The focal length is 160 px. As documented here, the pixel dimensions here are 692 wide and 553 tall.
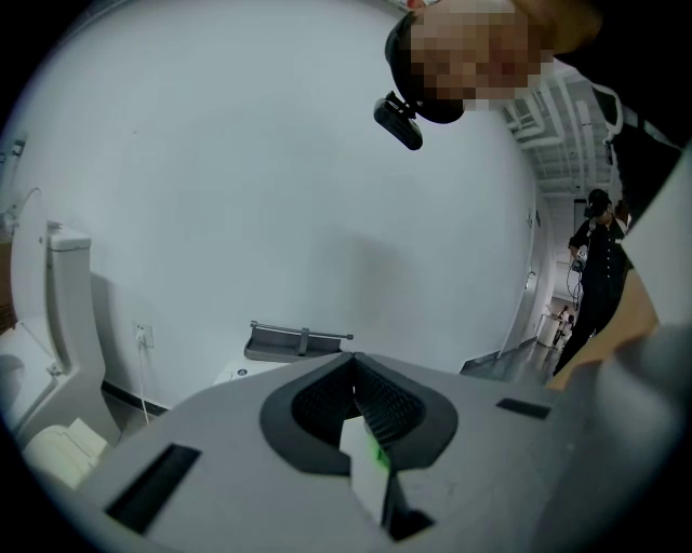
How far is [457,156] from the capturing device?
58.6 cm

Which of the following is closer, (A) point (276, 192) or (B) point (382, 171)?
(A) point (276, 192)

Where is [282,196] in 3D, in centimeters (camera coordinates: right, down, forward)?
(-16.9, -20.8, 38.6)

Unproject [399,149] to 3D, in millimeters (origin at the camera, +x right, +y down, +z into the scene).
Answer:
(183, -445, 477)

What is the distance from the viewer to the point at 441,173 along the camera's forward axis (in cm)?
56.1

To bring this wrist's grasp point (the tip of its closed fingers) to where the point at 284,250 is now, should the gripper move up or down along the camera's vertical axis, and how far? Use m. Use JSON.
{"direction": "up", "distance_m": 0.121}

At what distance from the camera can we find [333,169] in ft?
1.369

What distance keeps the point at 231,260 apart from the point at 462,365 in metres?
1.403

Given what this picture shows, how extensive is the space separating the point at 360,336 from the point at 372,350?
9.1 cm

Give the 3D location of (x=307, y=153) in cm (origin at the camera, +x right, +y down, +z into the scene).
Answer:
(-11.1, -33.8, 38.4)

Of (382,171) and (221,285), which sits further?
(382,171)

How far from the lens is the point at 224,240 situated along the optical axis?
0.353 metres

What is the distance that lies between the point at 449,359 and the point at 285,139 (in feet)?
4.110

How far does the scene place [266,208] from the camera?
14.87 inches

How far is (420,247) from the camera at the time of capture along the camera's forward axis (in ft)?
1.880

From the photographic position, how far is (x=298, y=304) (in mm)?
453

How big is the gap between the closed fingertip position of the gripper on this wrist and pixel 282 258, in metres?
0.368

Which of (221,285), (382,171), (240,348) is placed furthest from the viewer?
(382,171)

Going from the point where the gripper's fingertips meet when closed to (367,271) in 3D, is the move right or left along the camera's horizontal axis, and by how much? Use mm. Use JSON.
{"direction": "right", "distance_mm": 54}

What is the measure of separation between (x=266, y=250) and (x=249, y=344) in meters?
0.256

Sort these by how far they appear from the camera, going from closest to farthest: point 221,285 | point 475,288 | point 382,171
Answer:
point 221,285 → point 382,171 → point 475,288

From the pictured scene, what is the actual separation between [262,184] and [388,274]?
46.6 centimetres

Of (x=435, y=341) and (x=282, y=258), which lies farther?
(x=435, y=341)

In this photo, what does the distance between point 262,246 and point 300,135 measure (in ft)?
1.089

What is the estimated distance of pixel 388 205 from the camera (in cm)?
49.8

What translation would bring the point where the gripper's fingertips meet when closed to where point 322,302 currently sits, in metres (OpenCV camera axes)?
(-0.082, 0.029, 0.368)

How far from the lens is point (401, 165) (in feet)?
1.609
